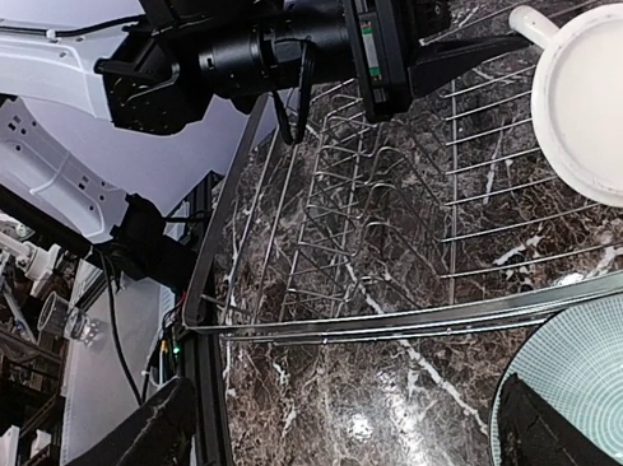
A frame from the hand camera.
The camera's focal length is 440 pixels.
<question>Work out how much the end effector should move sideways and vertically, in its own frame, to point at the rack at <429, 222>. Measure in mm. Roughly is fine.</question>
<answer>Right 69 millimetres, down 98 millimetres.</answer>
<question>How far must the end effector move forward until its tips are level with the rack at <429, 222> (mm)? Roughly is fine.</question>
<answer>255 millimetres.</answer>
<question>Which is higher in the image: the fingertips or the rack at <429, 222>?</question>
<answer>The rack at <429, 222>.</answer>
